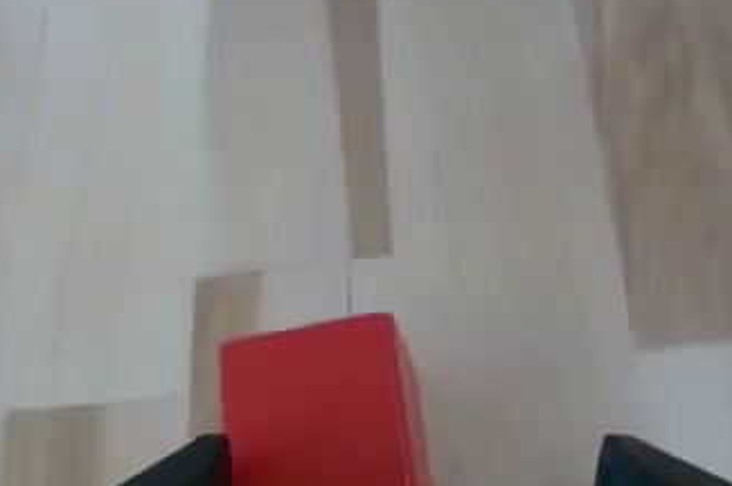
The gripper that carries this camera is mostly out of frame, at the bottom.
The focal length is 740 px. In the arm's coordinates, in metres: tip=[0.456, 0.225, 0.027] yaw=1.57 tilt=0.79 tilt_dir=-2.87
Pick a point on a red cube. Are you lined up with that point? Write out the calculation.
Red cube: pixel (323, 424)
Where the gripper would land, going straight down: (422, 468)
Gap right in the image ≈ -0.013 m
Gap up in the image ≈ 0.005 m
Image right, in the arm's axes = (cos(yaw), sin(yaw)) = (cos(1.57), sin(1.57)) = (0.001, 1.000)
Image up, in the arm's axes = (-sin(yaw), cos(yaw)) = (-1.000, 0.001)
Move = gap right · image right + gap up · image up = -0.013 · (0.001, 1.000) + 0.005 · (-1.000, 0.001) = (-0.005, -0.013) m
Target = tip + move = (0.456, 0.225) + (-0.005, -0.013) = (0.451, 0.212) m
Length of the move = √((-0.005)² + (-0.013)²) = 0.014 m
Lined up (within 0.02 m)? 0.014 < 0.02, so yes
